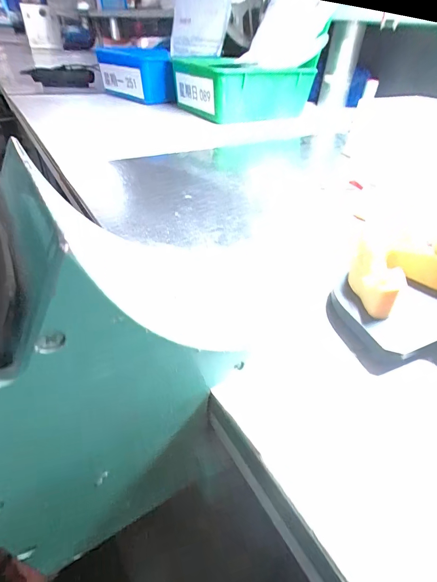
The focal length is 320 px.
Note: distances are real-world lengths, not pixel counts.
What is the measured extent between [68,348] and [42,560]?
0.108 m

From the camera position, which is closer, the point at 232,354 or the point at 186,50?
the point at 232,354

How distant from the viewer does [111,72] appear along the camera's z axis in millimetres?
568

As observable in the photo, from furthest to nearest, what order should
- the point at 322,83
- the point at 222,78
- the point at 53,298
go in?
the point at 322,83 → the point at 222,78 → the point at 53,298

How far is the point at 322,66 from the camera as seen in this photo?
0.580 meters

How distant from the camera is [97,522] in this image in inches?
5.06

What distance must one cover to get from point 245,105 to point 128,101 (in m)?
0.244

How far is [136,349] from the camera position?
81 mm

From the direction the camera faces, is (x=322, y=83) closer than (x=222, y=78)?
No

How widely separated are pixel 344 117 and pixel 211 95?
1.045 feet

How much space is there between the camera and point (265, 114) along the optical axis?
0.491 meters

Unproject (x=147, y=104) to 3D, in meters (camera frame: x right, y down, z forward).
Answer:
(-0.122, -0.319, 0.553)

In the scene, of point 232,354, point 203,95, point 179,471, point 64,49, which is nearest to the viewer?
point 232,354

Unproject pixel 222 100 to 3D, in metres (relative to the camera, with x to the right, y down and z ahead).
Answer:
(0.005, -0.255, 0.433)

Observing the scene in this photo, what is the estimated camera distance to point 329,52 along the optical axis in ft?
1.853

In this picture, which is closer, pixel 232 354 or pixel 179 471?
pixel 232 354

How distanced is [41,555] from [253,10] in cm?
89.9

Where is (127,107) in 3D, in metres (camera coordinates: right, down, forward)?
(-0.171, -0.346, 0.609)

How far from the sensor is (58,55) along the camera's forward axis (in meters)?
1.780

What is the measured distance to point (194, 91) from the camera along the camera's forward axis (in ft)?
1.563

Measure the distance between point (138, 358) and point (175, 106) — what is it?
1.869ft

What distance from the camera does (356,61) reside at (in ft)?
1.828

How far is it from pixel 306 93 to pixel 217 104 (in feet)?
0.533
